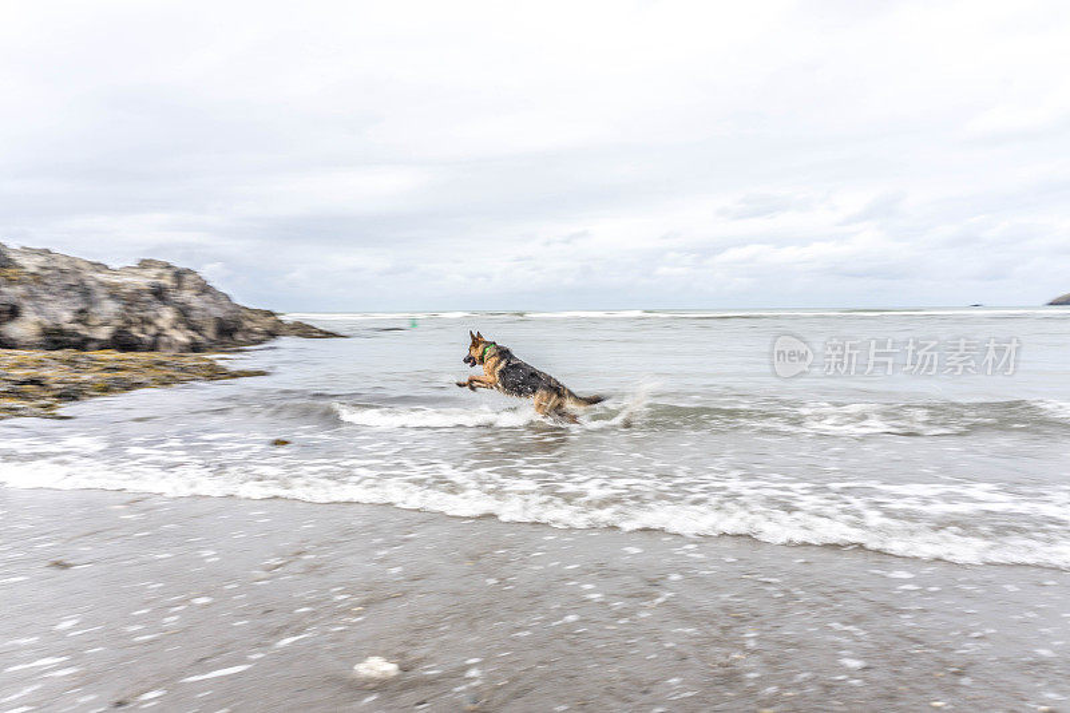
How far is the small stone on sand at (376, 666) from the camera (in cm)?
280.3
